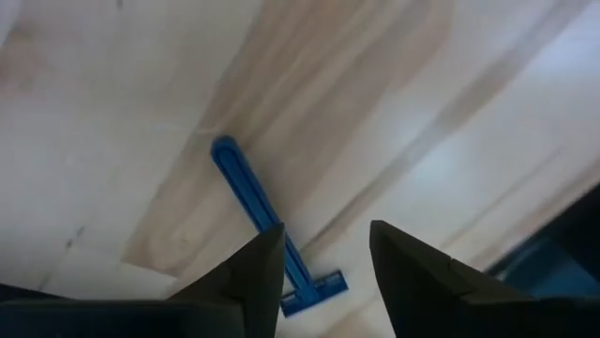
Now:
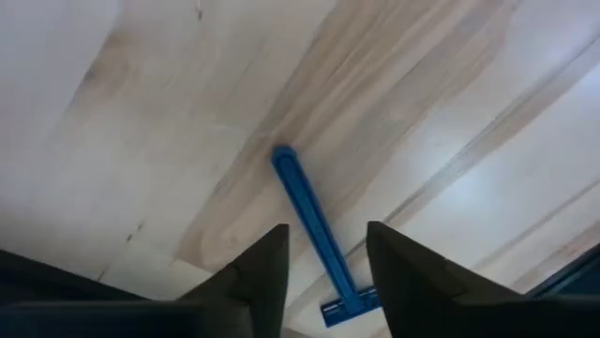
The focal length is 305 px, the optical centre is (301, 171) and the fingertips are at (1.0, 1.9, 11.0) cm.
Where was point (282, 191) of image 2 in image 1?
[227, 187]
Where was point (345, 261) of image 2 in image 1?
[300, 255]
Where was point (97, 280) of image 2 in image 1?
[39, 289]
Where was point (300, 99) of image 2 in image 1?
[242, 92]
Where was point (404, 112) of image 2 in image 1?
[354, 102]
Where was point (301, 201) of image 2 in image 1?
[246, 196]
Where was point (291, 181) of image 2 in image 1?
[234, 176]
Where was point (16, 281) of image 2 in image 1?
out of view
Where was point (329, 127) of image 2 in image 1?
[276, 119]
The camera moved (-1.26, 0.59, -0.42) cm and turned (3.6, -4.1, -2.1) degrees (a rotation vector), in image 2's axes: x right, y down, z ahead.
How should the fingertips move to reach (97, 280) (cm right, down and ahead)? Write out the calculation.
In image 1: (39, 289)
Lens distortion: small
Without the rotation = (39, 289) rotated by (-3.6, 4.1, 2.1) degrees = (65, 295)
Disparity in x = 65 − 97 = -32 px
Pixels from centre = 65 − 301 = -236 px
Depth = (focal length × move right − pixels from centre × move ahead) / disparity = (305 × (-1.26) − (-236) × (-0.42)) / (-32) = (-384.3 − 99.12) / (-32) = -483.42 / (-32) = 15.1 cm
Right of the camera ≈ -10.3 cm
Down from the camera ≈ 5.4 cm
Offset = (right, down, depth) − fingertips = (-10.3, 5.4, 15.1) − (1.0, 1.9, 11.0) = (-11.3, 3.5, 4.1) cm
If I closed now, would that point be between the fingertips? no
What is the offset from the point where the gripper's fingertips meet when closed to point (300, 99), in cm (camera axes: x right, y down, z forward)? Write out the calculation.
In image 1: (242, 92)
Lens distortion: small
Without the rotation = (242, 92) rotated by (-3.6, 4.1, 2.1) degrees = (268, 111)
Disparity in x = 268 − 300 = -32 px
Pixels from centre = 268 − 301 = -33 px
Depth = (focal length × move right − pixels from centre × move ahead) / disparity = (305 × (-1.26) − (-33) × (-0.42)) / (-32) = (-384.3 − 13.86) / (-32) = -398.16 / (-32) = 12.4 cm
Right of the camera = (x − centre x) × depth / focal length = (300 − 301) × 12.4 / 305 = 0.0 cm
Down from the camera = (y − centre y) × depth / focal length = (99 − 171) × 12.4 / 305 = -2.9 cm
Offset = (right, down, depth) − fingertips = (0.0, -2.9, 12.4) − (1.0, 1.9, 11.0) = (-1.0, -4.8, 1.4) cm
If I closed now, would that point be between the fingertips? no
